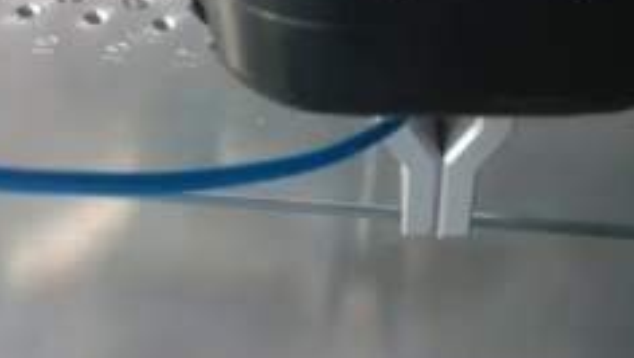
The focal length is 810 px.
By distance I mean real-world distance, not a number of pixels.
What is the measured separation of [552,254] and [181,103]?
10.6 centimetres

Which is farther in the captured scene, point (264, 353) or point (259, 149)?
point (259, 149)

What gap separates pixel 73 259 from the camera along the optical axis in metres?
0.187

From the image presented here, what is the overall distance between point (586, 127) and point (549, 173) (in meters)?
0.024

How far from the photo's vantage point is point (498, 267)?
0.621 ft

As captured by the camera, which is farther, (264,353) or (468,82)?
(264,353)

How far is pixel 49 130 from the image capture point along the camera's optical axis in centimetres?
21.6

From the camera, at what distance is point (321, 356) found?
0.171m

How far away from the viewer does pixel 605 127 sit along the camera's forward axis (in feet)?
0.741

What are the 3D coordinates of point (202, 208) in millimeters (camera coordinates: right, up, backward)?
(-27, -7, -199)

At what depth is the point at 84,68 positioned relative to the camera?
23.5 cm

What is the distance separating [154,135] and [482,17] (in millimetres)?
146

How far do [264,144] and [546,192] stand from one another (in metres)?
0.075

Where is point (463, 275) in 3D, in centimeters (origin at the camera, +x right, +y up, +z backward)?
(3.4, -2.2, -18.8)

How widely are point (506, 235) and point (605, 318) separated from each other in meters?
0.031

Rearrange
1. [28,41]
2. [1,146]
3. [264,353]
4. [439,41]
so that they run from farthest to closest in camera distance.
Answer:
[28,41], [1,146], [264,353], [439,41]

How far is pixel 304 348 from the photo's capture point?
0.172m

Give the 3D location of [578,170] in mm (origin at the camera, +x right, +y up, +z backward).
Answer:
(70, 2, -213)

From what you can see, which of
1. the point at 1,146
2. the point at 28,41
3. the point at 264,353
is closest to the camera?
the point at 264,353

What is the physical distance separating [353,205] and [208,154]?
4.0 cm

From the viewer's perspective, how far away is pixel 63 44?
242 millimetres

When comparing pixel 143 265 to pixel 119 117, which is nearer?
pixel 143 265

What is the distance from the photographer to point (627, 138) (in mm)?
223
